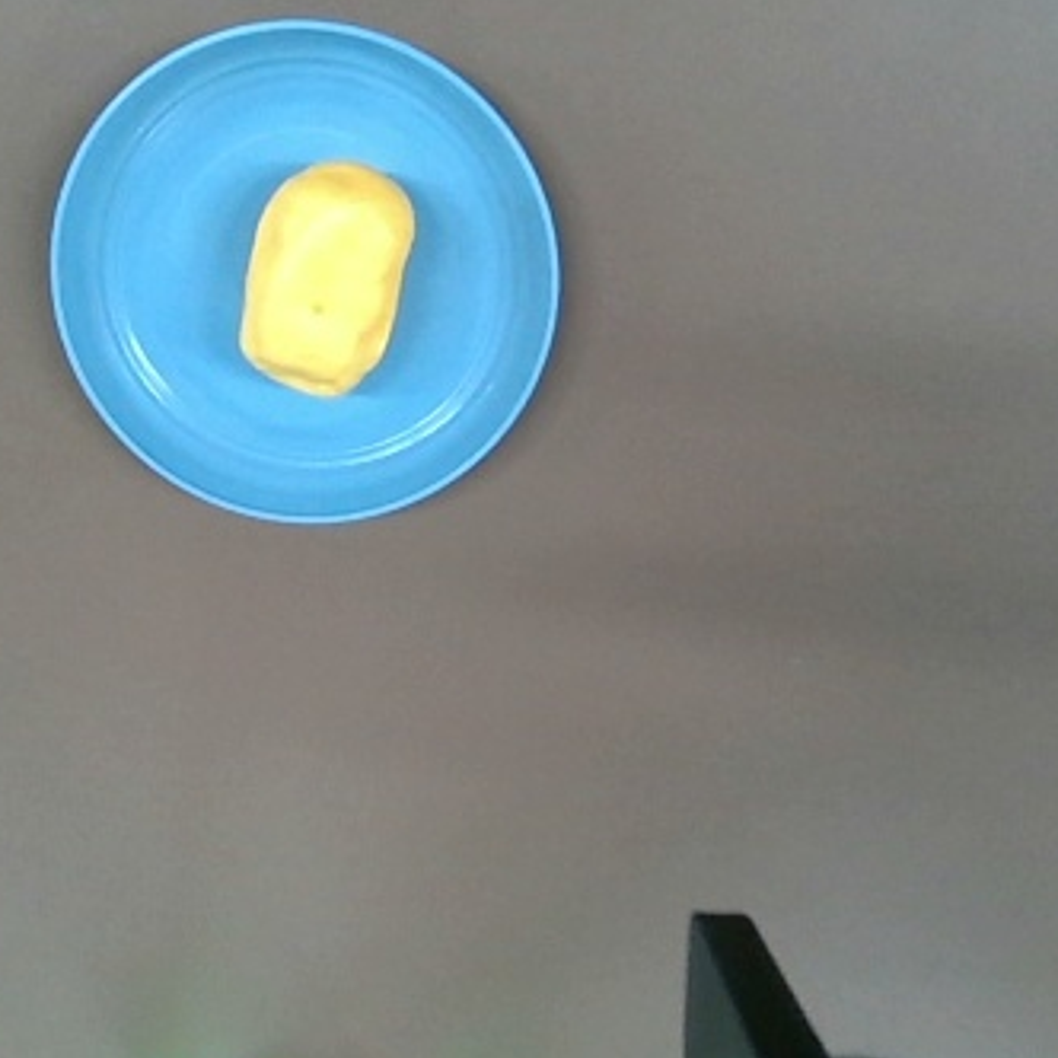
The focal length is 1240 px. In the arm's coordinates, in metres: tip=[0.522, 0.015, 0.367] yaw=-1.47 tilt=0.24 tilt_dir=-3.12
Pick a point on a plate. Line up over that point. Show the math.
Plate: pixel (253, 103)
Spot straight below the gripper: (400, 327)
Error right in the picture ≈ -0.055 m
Error up in the picture ≈ 0.089 m
Picture right, in the arm's axes = (cos(yaw), sin(yaw)) = (cos(-1.47), sin(-1.47)) = (0.101, -0.995)
Picture up, in the arm's axes = (-sin(yaw), cos(yaw)) = (0.995, 0.101)
Move = error right * picture right + error up * picture up = -0.055 * (0.101, -0.995) + 0.089 * (0.995, 0.101) = (0.083, 0.064) m
Goal = tip + move = (0.522, 0.015) + (0.083, 0.064) = (0.605, 0.079) m
Distance to move = sqrt(0.083^2 + 0.064^2) = 0.105 m
Lined up to begin with (within 0.02 m)? 0.105 >= 0.02, so no
